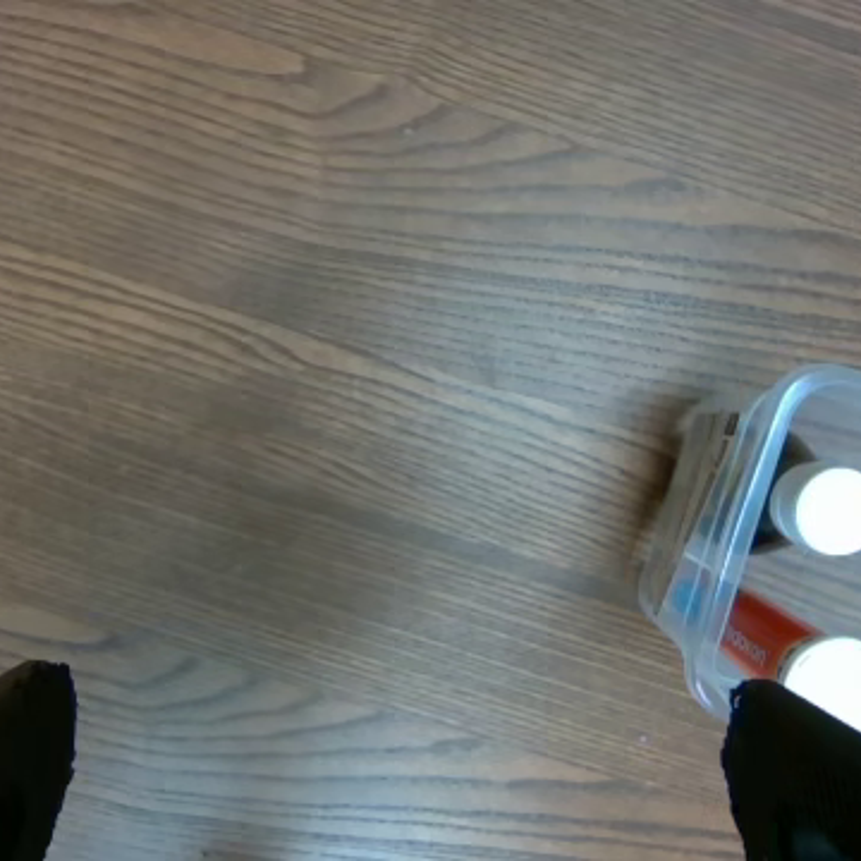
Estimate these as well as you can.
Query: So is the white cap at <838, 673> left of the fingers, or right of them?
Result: right
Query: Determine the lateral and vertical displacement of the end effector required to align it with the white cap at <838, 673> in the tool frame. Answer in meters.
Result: right by 0.134; down by 0.096
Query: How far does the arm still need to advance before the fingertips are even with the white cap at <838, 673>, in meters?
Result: 0.107
